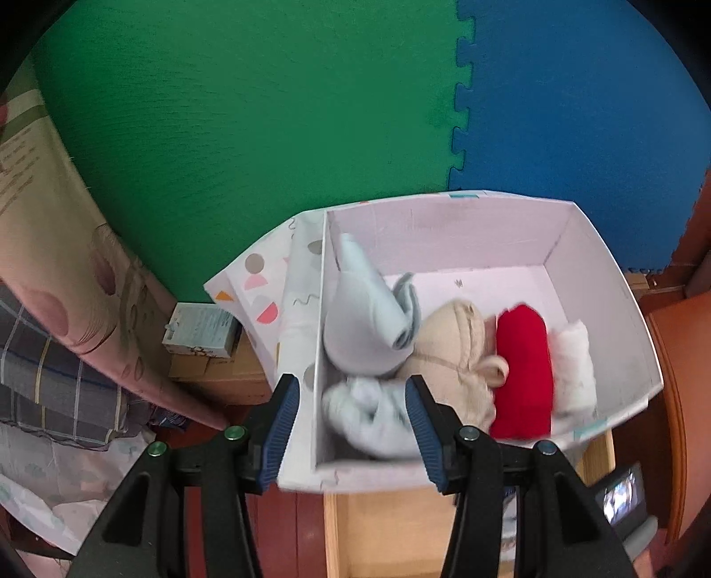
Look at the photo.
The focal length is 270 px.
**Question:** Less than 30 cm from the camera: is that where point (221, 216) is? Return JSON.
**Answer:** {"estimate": false}

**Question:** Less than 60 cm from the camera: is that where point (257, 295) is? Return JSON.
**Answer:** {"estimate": true}

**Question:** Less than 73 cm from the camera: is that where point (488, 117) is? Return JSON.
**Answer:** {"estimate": true}

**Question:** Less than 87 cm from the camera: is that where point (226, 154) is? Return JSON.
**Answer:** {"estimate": true}

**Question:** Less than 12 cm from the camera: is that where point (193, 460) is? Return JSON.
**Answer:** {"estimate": true}

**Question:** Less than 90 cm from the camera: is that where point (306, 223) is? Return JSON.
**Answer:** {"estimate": true}

